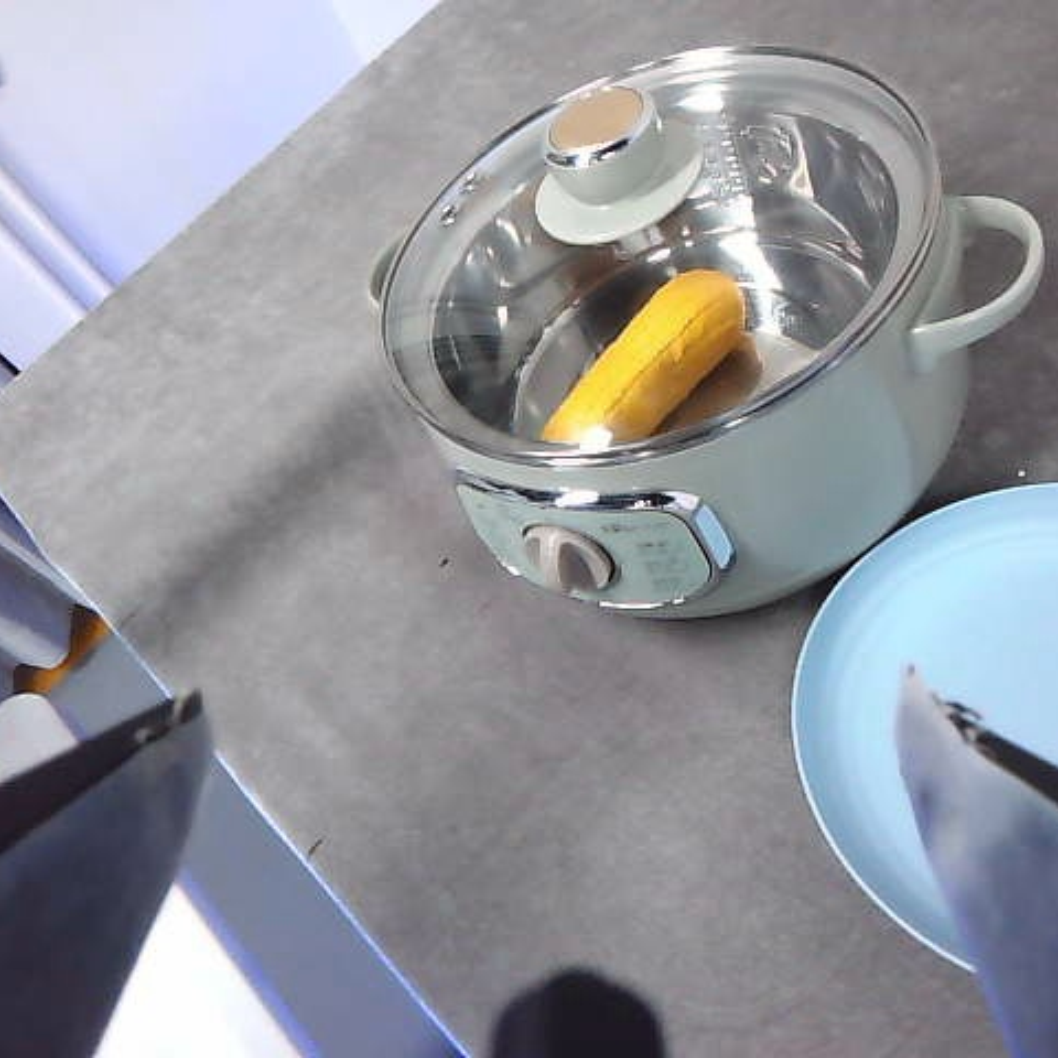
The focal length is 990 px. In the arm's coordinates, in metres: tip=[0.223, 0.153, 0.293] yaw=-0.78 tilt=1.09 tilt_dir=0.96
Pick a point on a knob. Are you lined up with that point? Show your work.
Knob: pixel (616, 153)
Going straight down, the gripper lands: below the picture
Error right in the picture ≈ -0.006 m
Error up in the picture ≈ 0.284 m
Picture right, in the arm's axes = (cos(yaw), sin(yaw)) = (cos(-0.78), sin(-0.78)) = (0.711, -0.703)
Picture up, in the arm's axes = (-sin(yaw), cos(yaw)) = (0.703, 0.711)
Move = error right × picture right + error up × picture up = -0.006 × (0.711, -0.703) + 0.284 × (0.703, 0.711) = (0.195, 0.206) m
Target = tip + move = (0.223, 0.153) + (0.195, 0.206) = (0.418, 0.359) m
Distance to move = √(0.195² + 0.206²) = 0.284 m
Lined up (within 0.02 m)? 0.284 ≥ 0.02, so no
